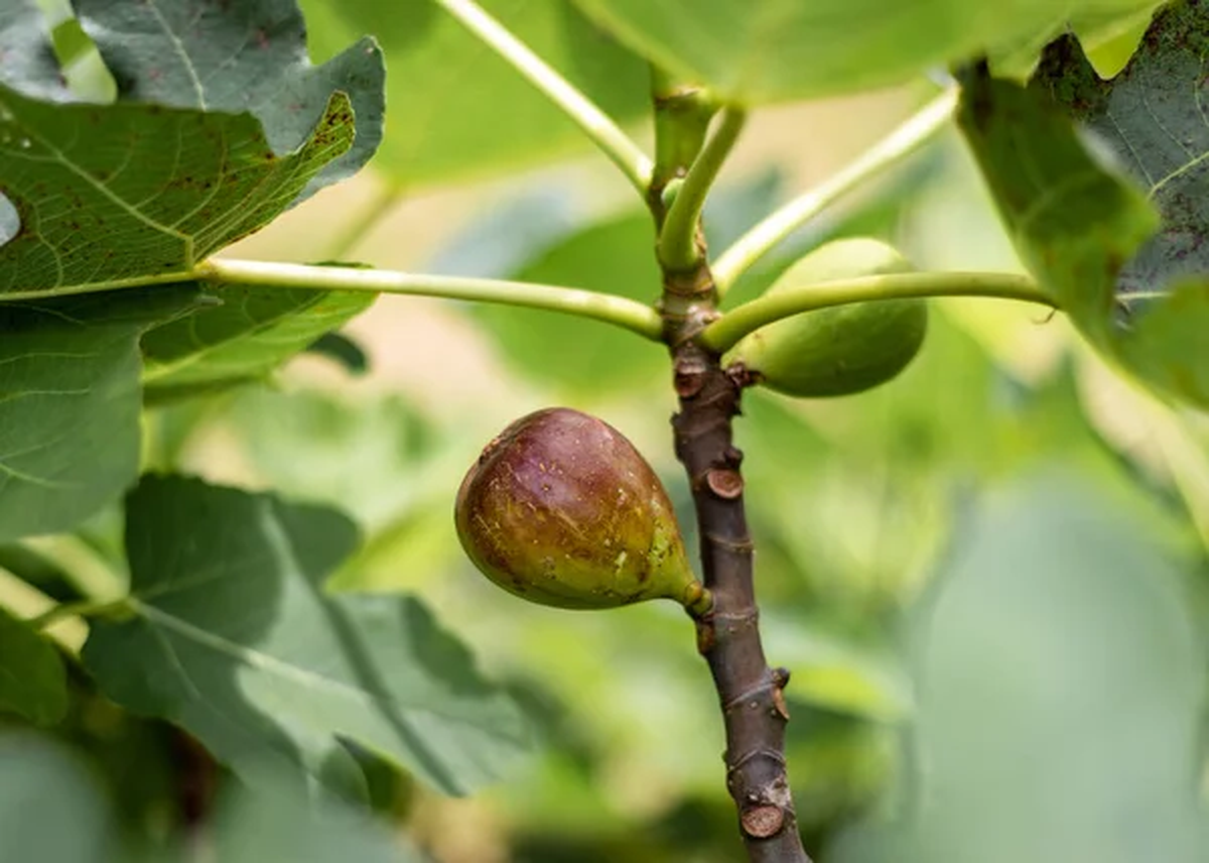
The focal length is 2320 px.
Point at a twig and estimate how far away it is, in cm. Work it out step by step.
Location: (833, 190)
Edges: (714, 277), (956, 99)
Span in the image = √((956 − 714)² + (277 − 99)²) = 300 px
Physical span ≈ 6.7 cm
Distance = focal length × physical span ÷ span in the image = 2320 × 6.7 ÷ 300 = 51.8 cm
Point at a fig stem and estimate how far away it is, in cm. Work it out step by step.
Location: (726, 527)
Edges: (672, 152), (768, 859)
Span in the image = √((768 − 672)² + (859 − 152)²) = 713 px
Physical span ≈ 14.5 cm
Distance = focal length × physical span ÷ span in the image = 2320 × 14.5 ÷ 713 = 47.2 cm
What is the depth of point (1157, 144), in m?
0.47
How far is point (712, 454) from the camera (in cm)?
48.1
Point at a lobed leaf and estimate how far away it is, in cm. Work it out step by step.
Location: (289, 644)
Edges: (127, 551), (514, 757)
Span in the image = √((514 − 127)² + (757 − 551)²) = 438 px
Physical span ≈ 10.3 cm
Distance = focal length × physical span ÷ span in the image = 2320 × 10.3 ÷ 438 = 54.6 cm
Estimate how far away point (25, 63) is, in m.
0.46
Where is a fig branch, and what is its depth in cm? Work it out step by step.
Location: (434, 287)
Edges: (176, 279), (655, 315)
Span in the image = √((655 − 176)² + (315 − 279)²) = 480 px
Physical span ≈ 9.9 cm
Distance = focal length × physical span ÷ span in the image = 2320 × 9.9 ÷ 480 = 47.9 cm
